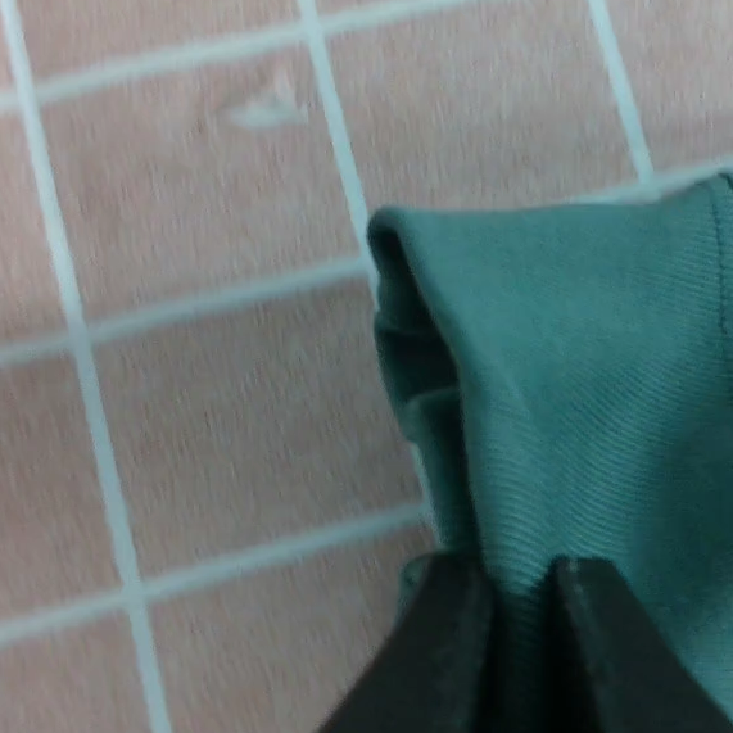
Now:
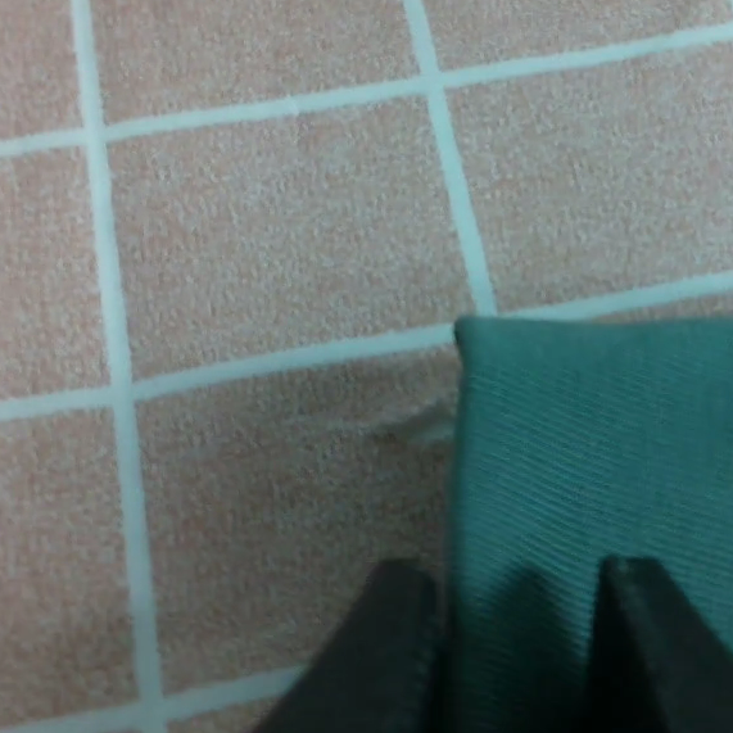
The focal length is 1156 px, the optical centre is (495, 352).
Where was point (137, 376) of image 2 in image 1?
[37, 81]
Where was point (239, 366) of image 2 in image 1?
[116, 68]
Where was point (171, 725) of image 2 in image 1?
[93, 331]
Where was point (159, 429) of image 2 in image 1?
[60, 120]
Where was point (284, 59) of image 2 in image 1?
out of view
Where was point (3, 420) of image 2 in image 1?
out of view
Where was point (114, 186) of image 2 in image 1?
out of view
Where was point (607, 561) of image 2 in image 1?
on the gripper
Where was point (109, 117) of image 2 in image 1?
out of view
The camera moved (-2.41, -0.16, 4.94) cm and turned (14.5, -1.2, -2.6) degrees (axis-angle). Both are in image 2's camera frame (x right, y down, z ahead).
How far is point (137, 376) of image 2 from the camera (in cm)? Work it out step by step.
Same point in image 1: (37, 81)
Lens distortion: small
Without the rotation = (37, 81) rotated by (-14.5, 1.2, 2.6) degrees = (83, 360)
Shift in x = 83 − 137 = -54 px
Pixels from centre = 83 − 495 = -412 px
Depth = (focal length × move right − pixels from centre × move ahead) / shift = (1156 × (-2.41) − (-412) × 4.94) / (-54) = (-2785.96 − (-2035.28)) / (-54) = -750.68 / (-54) = 13.9 cm
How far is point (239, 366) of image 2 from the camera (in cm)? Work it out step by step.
Same point in image 1: (116, 68)
Lens distortion: small
Without the rotation = (116, 68) rotated by (-14.5, 1.2, 2.6) degrees = (160, 351)
Shift in x = 160 − 239 = -79 px
Pixels from centre = 160 − 495 = -335 px
Depth = (focal length × move right − pixels from centre × move ahead) / shift = (1156 × (-2.41) − (-335) × 4.94) / (-79) = (-2785.96 − (-1654.9)) / (-79) = -1131.06 / (-79) = 14.3 cm
